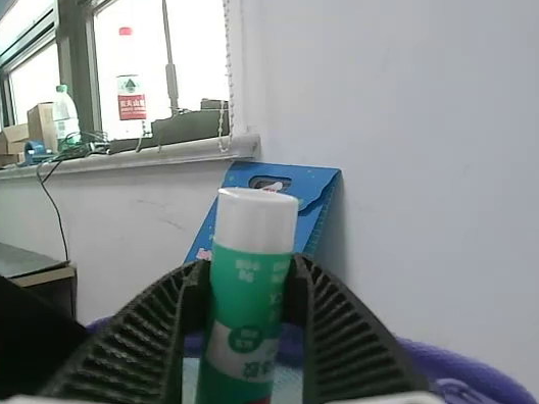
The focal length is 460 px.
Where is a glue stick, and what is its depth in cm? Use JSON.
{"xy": [255, 219], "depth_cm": 10.1}
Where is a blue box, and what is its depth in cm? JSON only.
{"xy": [311, 184], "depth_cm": 52.9}
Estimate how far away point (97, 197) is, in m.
1.022
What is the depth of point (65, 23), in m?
1.351
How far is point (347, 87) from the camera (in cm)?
51.1
